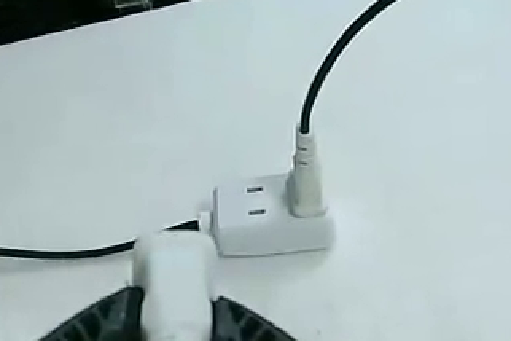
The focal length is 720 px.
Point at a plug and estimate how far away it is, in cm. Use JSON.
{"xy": [169, 265], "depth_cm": 13.8}
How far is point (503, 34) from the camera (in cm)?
35.0
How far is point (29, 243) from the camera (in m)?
0.33
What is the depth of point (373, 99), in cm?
34.1
